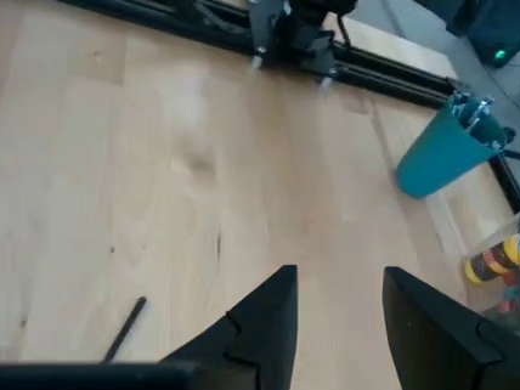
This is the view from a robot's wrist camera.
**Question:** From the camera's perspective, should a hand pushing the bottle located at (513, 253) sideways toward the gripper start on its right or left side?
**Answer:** Right

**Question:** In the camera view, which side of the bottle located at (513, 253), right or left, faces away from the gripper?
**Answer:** Right

